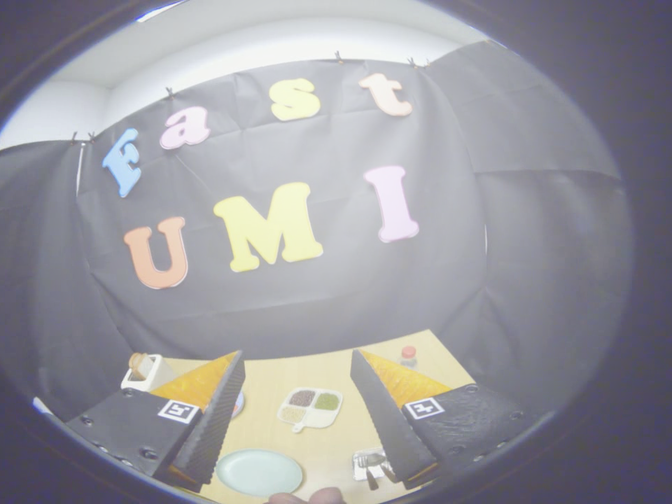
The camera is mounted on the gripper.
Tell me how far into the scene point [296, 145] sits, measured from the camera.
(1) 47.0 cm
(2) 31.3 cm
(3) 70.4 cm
3
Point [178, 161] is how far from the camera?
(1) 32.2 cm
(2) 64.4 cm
2
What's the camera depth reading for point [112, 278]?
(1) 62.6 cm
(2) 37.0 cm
1
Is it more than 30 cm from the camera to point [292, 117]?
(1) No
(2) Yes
2
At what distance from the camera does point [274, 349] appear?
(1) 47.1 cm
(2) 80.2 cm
2
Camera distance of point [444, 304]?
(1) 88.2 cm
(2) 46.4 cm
1
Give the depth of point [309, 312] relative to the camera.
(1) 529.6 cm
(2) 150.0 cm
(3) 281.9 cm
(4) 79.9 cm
4
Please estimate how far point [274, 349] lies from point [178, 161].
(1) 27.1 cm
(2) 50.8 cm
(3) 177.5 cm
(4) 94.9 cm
4
